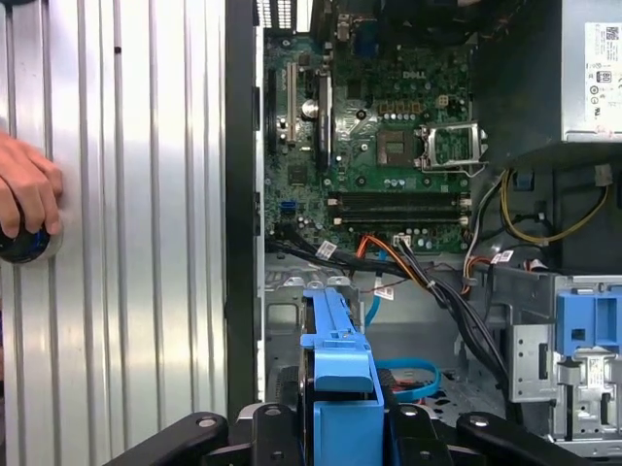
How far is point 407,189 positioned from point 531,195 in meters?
0.153

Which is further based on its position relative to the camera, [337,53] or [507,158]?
[337,53]

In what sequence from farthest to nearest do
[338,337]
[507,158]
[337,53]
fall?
[337,53]
[507,158]
[338,337]

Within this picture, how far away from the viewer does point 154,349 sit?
44.3cm

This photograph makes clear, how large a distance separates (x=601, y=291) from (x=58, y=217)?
0.519 m

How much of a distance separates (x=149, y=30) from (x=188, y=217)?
0.222 metres

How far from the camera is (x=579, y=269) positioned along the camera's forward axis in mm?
410

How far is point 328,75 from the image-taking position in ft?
1.187

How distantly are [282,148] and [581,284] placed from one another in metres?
0.308

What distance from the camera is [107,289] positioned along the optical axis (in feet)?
1.445

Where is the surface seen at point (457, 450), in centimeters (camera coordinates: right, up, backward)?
(4.2, -6.0, -10.7)

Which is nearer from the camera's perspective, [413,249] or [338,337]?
[338,337]

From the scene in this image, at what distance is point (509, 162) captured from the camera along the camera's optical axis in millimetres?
383

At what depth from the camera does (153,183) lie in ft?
1.452

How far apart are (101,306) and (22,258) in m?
0.094

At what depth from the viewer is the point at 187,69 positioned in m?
0.443

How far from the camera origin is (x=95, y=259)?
1.441 feet

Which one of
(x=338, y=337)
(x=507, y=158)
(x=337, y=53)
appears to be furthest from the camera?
(x=337, y=53)

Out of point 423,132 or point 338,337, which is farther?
point 423,132

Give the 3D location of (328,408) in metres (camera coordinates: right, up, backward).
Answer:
(0.006, -0.052, -0.118)

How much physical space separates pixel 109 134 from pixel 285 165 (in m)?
0.208

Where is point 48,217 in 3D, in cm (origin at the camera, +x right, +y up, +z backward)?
(-27.7, 2.2, -40.4)

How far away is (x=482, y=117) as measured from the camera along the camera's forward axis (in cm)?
42.2
